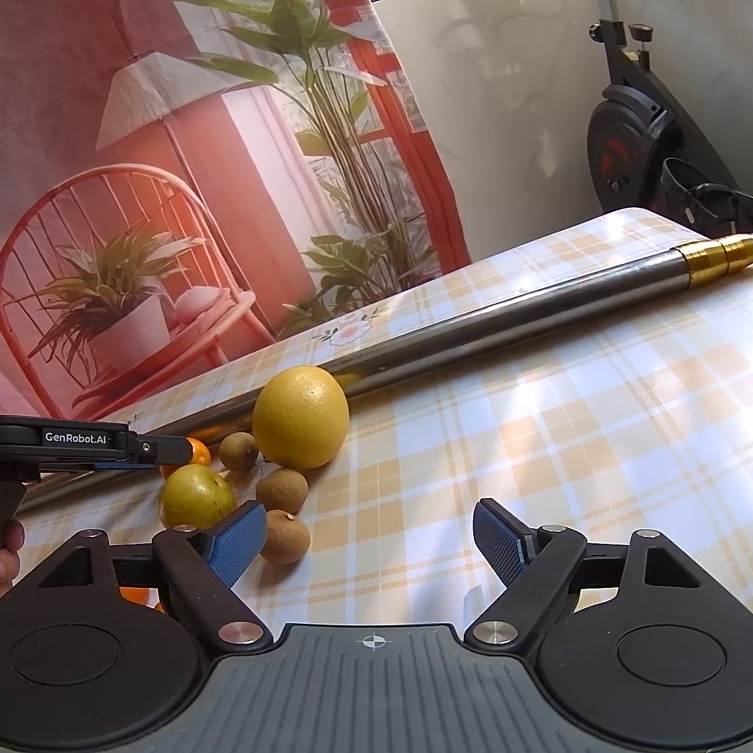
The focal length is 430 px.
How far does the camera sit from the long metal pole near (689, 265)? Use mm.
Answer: 215 mm
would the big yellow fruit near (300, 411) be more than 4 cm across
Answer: Yes
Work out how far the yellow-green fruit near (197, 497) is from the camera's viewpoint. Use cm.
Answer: 21.9 cm
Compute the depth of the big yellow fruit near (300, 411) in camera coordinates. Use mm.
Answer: 228 mm
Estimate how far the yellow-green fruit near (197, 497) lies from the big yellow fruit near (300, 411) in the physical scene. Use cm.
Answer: 7.4 cm
